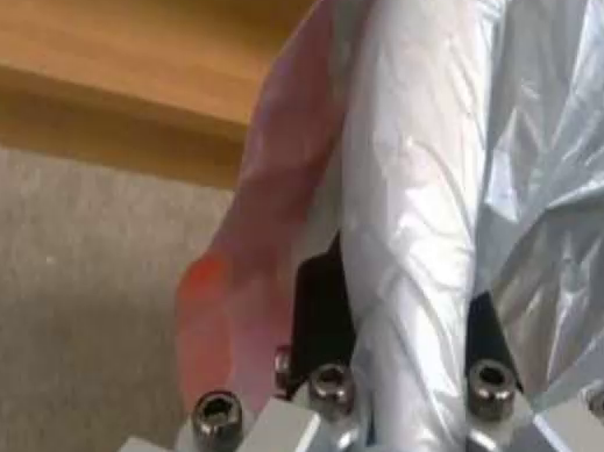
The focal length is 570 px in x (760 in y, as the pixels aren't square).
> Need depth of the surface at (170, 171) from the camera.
About 38.7 centimeters from the camera.
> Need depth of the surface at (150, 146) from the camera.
About 36.9 centimeters from the camera.
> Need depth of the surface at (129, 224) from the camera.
About 37.6 centimeters from the camera.
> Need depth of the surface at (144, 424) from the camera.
About 32.8 centimeters from the camera.
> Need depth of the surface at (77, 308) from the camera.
About 34.2 centimeters from the camera.
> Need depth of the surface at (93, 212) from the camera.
About 37.1 centimeters from the camera.
